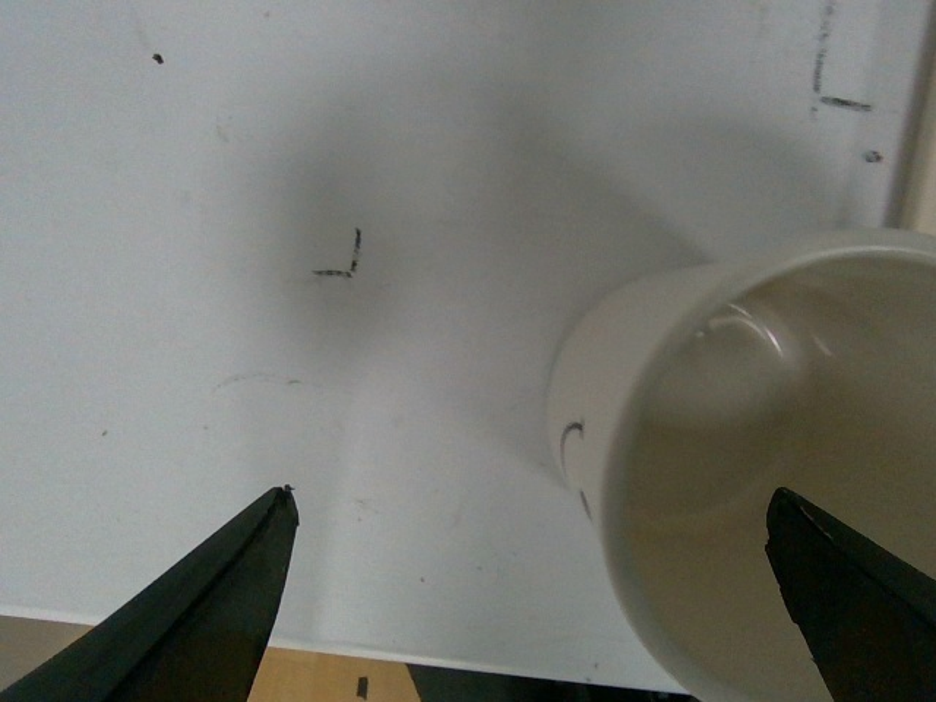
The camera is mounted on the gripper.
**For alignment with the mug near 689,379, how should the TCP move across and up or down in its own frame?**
Go 6.2 centimeters right and 2.8 centimeters down.

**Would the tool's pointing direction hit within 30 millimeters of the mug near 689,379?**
no

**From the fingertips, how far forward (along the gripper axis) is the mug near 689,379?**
I'd say 7.9 centimeters.

